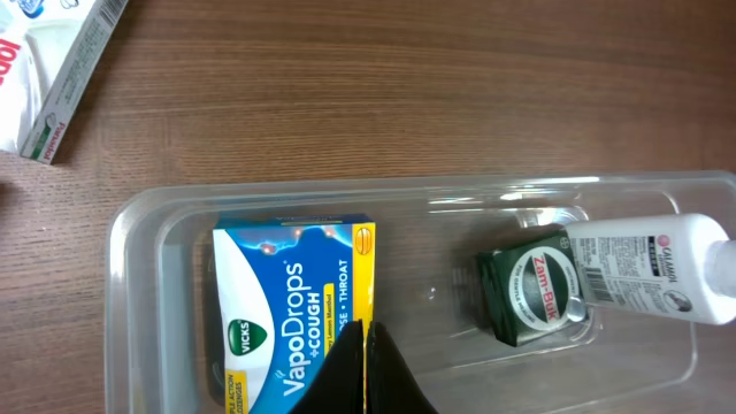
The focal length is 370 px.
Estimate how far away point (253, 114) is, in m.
0.24
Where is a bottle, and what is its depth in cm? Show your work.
Location: (656, 262)
Edge pixels: (650, 217), (650, 314)
Apparent size = 314 − 217 = 97 px
Actual size ≈ 6.0 cm
Distance = focal length × actual size / apparent size = 370 × 6.0 / 97 = 22.9 cm
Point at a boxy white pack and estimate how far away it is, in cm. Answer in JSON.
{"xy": [54, 30], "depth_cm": 19.4}
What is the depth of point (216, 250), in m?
0.18
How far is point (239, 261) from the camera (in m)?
0.18
